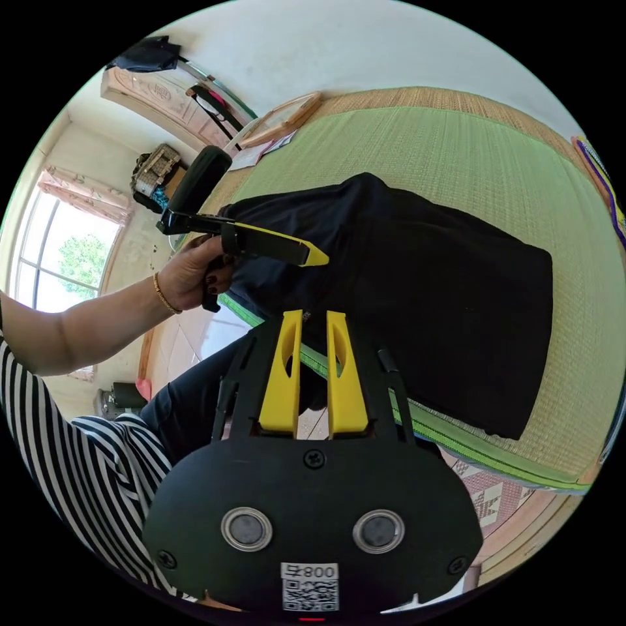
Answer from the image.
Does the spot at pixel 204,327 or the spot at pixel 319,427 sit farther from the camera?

the spot at pixel 204,327

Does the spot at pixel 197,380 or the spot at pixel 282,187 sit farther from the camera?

the spot at pixel 282,187

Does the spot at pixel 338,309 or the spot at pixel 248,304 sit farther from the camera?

the spot at pixel 248,304

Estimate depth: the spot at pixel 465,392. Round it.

16 centimetres

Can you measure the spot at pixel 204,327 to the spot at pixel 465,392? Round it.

187 centimetres

